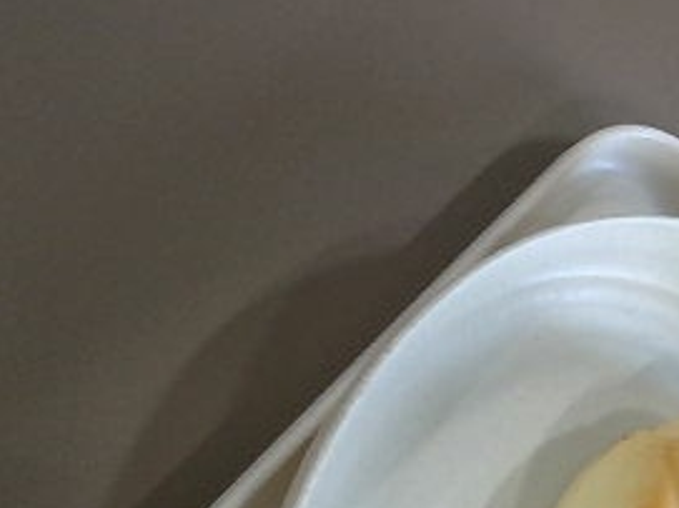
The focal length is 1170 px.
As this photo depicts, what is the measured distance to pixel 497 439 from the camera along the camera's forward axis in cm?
25.1

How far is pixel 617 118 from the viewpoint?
11.32 inches

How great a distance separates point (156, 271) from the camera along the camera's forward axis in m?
0.219

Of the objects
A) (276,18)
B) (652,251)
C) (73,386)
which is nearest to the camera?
(73,386)

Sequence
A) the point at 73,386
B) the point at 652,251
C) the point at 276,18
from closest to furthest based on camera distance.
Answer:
the point at 73,386
the point at 276,18
the point at 652,251

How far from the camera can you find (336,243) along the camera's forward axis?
240mm

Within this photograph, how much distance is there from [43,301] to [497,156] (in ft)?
0.360

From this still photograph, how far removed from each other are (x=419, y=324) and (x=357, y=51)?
61 mm

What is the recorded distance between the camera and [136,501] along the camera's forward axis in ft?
0.688

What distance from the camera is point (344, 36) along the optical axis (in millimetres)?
249

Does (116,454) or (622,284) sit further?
(622,284)

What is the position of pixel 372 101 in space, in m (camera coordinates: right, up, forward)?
(0.007, 0.033, 0.250)

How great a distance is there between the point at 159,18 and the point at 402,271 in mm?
71

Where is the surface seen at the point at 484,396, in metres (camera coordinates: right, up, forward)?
(0.032, -0.031, 0.251)

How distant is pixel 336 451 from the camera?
0.748 feet

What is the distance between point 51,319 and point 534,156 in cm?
12.1

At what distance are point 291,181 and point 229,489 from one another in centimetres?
6.4

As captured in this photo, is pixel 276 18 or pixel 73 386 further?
pixel 276 18

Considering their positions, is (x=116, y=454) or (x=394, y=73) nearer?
(x=116, y=454)

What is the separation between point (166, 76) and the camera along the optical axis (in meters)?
0.227

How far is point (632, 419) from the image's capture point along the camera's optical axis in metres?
0.272

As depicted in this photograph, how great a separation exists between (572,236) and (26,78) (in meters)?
0.120

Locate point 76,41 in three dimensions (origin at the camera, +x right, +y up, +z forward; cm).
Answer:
(-4.8, 3.9, 21.8)
